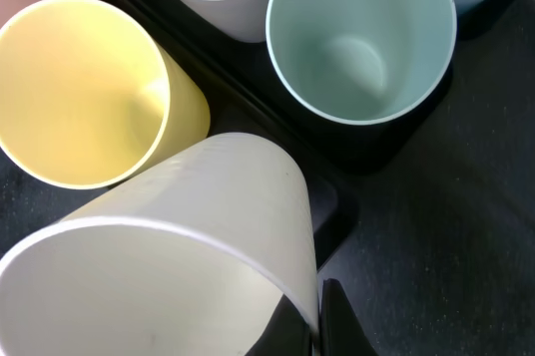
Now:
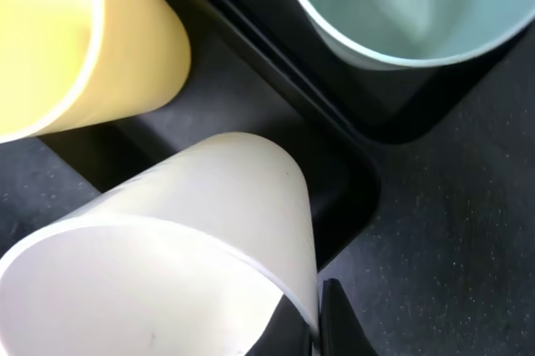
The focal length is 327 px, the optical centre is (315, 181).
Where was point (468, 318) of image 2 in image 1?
[444, 316]
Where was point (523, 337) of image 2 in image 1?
[492, 330]
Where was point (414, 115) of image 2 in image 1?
[381, 152]
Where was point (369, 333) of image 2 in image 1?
[362, 335]
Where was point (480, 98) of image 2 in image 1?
[431, 136]
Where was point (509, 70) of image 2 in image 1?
[450, 114]
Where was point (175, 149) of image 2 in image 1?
hidden
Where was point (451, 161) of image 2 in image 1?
[414, 185]
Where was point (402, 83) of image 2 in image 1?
[370, 129]
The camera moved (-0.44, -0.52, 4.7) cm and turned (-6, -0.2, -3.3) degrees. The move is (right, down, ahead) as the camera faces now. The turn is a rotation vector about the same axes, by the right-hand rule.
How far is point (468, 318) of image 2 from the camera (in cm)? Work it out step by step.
Match in image 1: (444, 316)
Lens distortion: small
Without the rotation = (444, 316) rotated by (6, 0.2, 3.3) degrees = (434, 284)
Parallax in x = 434 − 468 = -34 px
Pixels from centre = 434 − 315 = 119 px
Depth = (focal length × move right − pixels from centre × move ahead) ÷ parallax = (327 × (-0.44) − 119 × 4.7) ÷ (-34) = (-143.88 − 559.3) ÷ (-34) = -703.18 ÷ (-34) = 20.7 cm
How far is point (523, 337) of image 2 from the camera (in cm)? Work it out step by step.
Match in image 1: (492, 330)
Lens distortion: small
Without the rotation = (492, 330) rotated by (6, 0.2, 3.3) degrees = (478, 300)
Parallax in x = 478 − 523 = -45 px
Pixels from centre = 478 − 315 = 163 px
Depth = (focal length × move right − pixels from centre × move ahead) ÷ parallax = (327 × (-0.44) − 163 × 4.7) ÷ (-45) = (-143.88 − 766.1) ÷ (-45) = -909.98 ÷ (-45) = 20.2 cm
